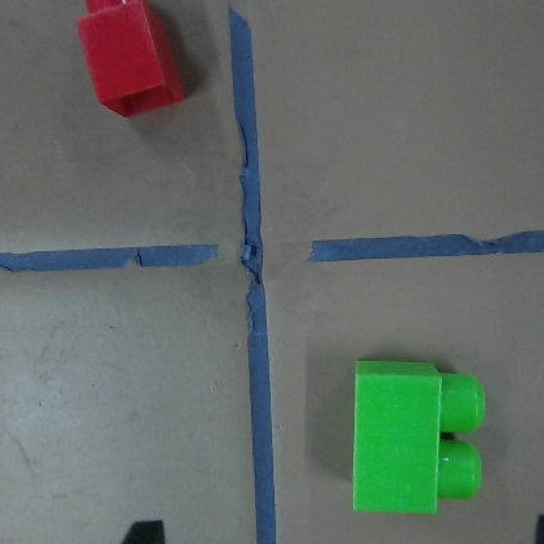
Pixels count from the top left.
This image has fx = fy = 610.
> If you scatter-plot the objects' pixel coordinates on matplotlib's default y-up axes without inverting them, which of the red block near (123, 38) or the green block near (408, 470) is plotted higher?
The green block
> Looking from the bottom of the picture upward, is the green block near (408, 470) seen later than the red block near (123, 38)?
No
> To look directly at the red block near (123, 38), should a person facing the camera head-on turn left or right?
Right
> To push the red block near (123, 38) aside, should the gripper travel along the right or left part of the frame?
Left
